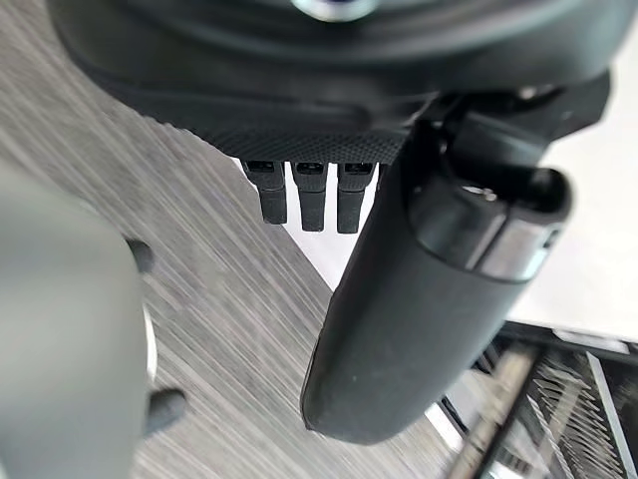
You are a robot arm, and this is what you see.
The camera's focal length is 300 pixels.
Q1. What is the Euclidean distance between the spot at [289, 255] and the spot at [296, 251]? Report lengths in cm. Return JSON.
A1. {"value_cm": 2.0}

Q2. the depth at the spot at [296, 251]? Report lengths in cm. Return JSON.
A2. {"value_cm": 71.1}

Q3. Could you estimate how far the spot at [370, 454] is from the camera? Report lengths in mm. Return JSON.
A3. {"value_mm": 813}

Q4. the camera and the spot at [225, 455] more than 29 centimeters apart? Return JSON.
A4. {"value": true}

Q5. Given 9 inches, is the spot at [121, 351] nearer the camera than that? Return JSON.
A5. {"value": true}

